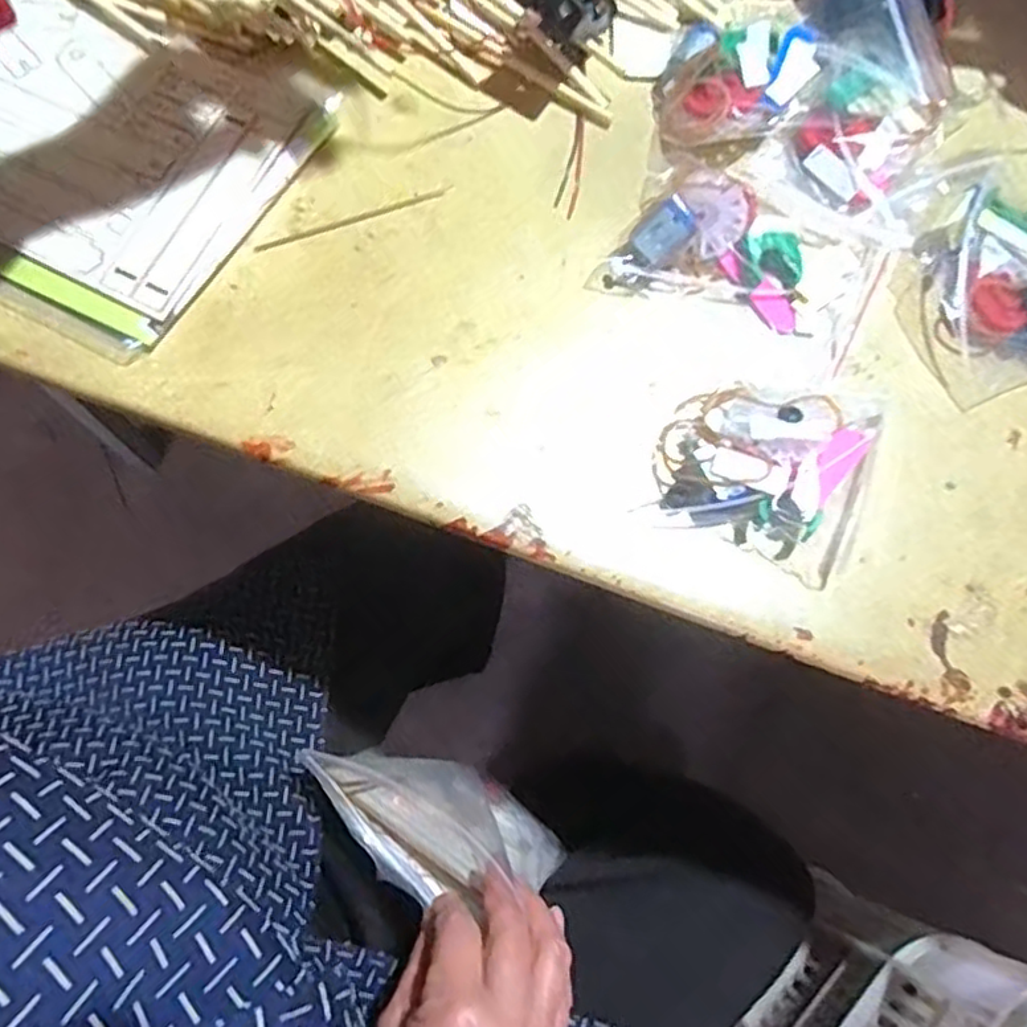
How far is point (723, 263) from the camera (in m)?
0.331
